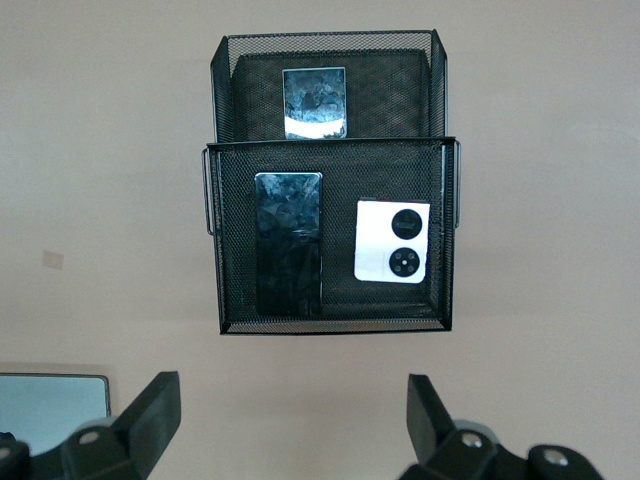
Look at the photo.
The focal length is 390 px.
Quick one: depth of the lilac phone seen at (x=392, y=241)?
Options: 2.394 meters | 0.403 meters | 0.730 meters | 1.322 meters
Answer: 0.403 meters
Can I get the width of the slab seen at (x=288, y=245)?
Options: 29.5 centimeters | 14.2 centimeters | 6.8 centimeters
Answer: 6.8 centimeters
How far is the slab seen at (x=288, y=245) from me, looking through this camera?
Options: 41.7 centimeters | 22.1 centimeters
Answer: 41.7 centimeters
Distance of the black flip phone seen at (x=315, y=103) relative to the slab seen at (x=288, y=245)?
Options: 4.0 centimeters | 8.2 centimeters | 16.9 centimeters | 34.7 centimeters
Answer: 16.9 centimeters
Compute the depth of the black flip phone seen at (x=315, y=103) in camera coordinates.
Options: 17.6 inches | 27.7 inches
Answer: 17.6 inches
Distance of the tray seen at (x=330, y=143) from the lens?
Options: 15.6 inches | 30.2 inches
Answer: 15.6 inches
